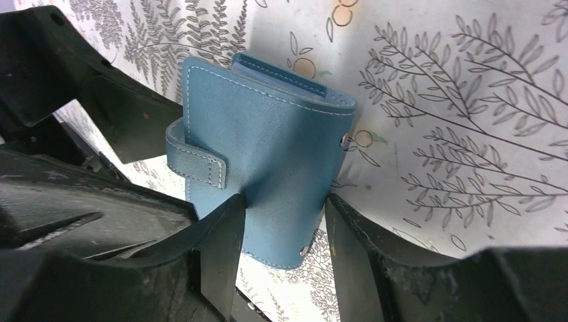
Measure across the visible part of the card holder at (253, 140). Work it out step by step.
Real span ≈ 8.6 cm
Edges: (169, 127), (330, 186)
Span in the image = √((330 - 169)² + (186 - 127)²) = 171 px
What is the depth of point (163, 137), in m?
0.187
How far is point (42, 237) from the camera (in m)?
0.115
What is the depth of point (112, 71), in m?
0.174
